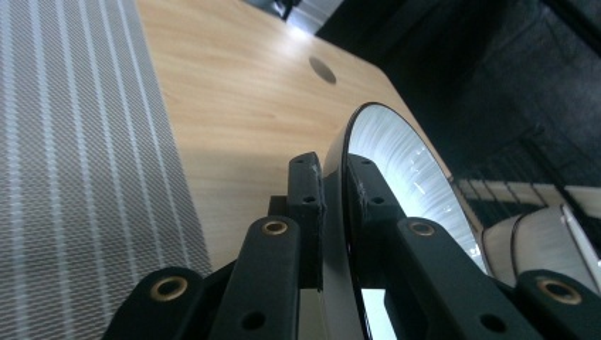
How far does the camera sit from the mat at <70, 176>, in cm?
14.3
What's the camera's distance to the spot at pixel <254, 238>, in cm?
6.9
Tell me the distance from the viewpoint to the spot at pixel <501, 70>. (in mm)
1170
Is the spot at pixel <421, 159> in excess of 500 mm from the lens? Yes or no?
No
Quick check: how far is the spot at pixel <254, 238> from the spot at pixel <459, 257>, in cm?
4.3
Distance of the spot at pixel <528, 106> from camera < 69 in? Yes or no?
Yes
